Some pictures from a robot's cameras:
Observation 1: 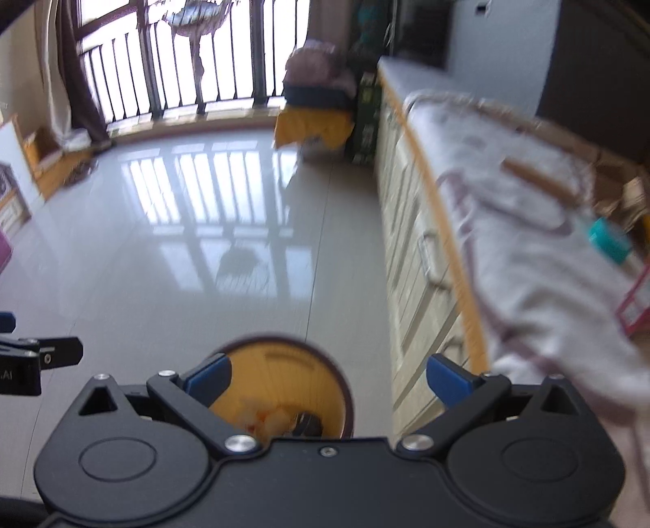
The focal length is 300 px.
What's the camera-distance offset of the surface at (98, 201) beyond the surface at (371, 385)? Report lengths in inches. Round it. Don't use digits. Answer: twenty-one inches
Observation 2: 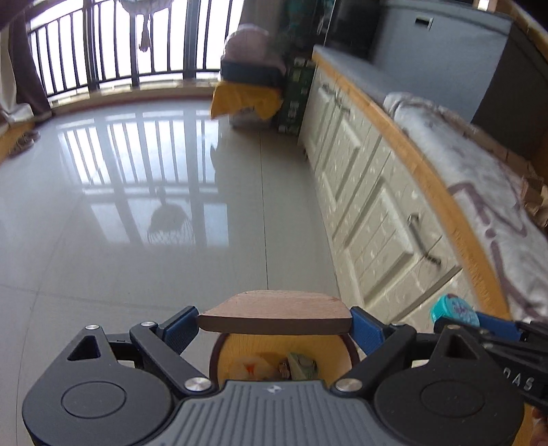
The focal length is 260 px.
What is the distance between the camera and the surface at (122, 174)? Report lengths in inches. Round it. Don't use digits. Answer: thirty-eight inches
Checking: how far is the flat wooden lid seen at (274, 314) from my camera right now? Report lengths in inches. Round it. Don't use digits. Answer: five inches
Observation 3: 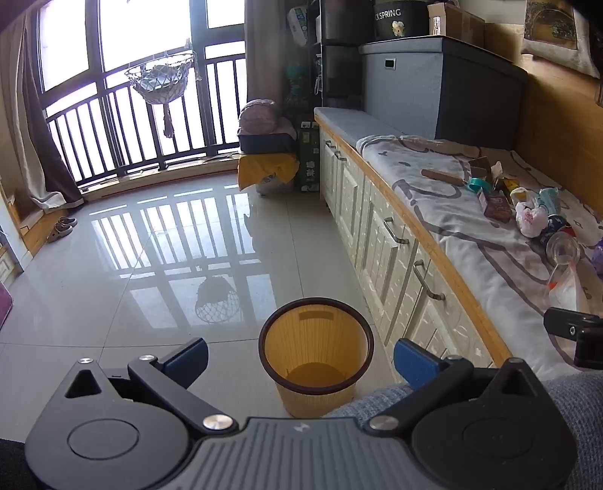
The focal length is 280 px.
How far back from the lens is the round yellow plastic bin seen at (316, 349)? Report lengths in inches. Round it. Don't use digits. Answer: thirty inches
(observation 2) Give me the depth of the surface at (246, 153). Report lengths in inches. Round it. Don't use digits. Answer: forty-five inches
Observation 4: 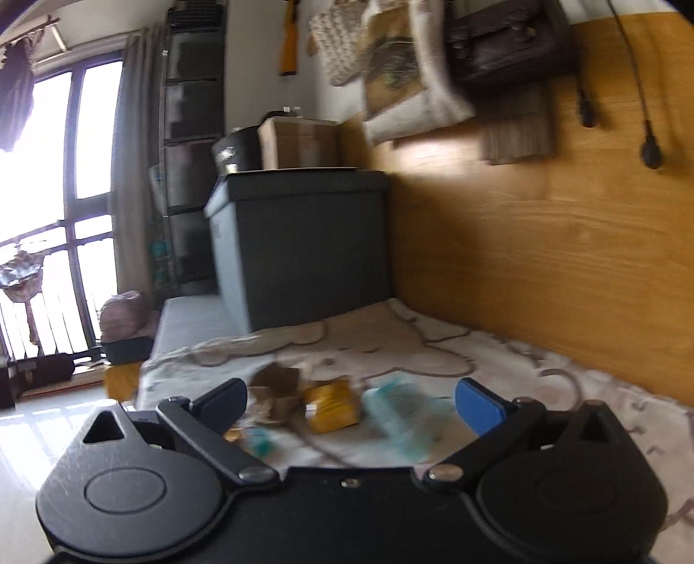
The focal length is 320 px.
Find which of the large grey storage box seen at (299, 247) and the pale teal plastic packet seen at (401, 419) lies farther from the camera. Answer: the large grey storage box
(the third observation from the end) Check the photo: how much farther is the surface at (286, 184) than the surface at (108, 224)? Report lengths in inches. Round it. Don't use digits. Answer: ten inches
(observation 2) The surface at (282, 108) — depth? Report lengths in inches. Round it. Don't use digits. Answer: forty-seven inches
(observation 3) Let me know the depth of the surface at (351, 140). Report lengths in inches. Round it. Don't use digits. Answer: thirty inches
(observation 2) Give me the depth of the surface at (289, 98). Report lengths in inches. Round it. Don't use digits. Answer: forty-five inches
